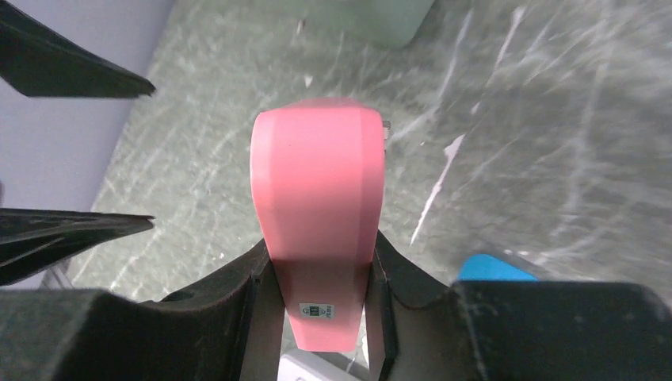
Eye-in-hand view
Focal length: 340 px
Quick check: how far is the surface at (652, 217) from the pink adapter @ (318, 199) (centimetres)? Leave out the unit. 24.6
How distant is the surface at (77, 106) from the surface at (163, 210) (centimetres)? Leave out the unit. 22.1
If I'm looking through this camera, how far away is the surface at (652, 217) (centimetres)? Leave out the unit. 21.9
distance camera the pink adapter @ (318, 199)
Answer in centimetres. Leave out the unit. 8.5
